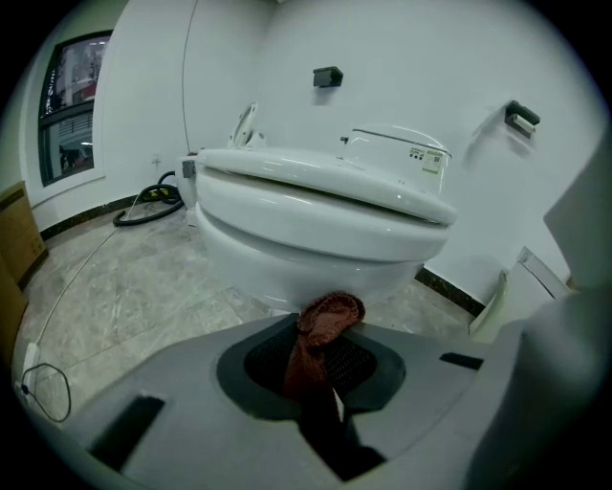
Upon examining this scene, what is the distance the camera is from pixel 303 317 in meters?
0.094

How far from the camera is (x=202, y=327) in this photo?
0.351 m

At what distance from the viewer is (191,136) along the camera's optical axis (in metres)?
0.995

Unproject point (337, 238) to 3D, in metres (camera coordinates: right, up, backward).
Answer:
(0.017, 0.003, -0.075)

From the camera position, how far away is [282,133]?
41.11 inches

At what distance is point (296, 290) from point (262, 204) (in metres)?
0.061

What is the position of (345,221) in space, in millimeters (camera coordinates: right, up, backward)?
(21, 11, -72)

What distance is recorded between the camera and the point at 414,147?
35.8 cm

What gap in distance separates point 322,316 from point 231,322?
0.431m

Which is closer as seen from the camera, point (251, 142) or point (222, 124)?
point (251, 142)

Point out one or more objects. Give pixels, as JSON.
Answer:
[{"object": "reddish-brown cloth", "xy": [330, 320]}]

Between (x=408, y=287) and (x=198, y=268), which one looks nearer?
(x=198, y=268)

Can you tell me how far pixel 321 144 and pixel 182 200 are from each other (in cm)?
121.1

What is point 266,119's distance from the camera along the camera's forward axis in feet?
3.573

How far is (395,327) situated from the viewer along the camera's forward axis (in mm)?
464

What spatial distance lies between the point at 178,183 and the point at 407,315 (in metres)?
1.486

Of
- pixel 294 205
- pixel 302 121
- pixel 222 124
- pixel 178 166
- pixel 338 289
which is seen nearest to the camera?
pixel 294 205

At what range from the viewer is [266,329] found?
0.081m
